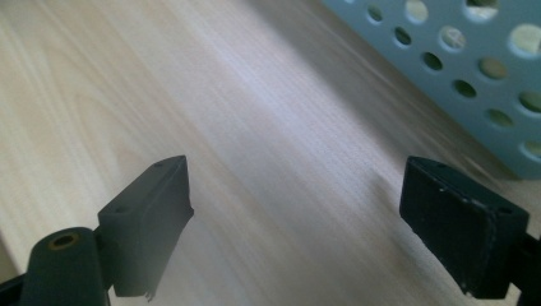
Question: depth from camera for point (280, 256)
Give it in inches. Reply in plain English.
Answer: The estimated depth of point (280, 256) from the camera is 5in.

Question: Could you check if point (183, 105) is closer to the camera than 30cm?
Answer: yep

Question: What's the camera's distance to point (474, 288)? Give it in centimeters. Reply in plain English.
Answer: Looking through the camera, point (474, 288) is about 7cm away.

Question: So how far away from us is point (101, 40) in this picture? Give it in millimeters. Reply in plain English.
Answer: The z-distance from the camera to point (101, 40) is 154mm.

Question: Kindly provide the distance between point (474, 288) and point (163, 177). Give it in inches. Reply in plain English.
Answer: Going straight from point (474, 288) to point (163, 177) covers 3in.

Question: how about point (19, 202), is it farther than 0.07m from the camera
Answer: yep

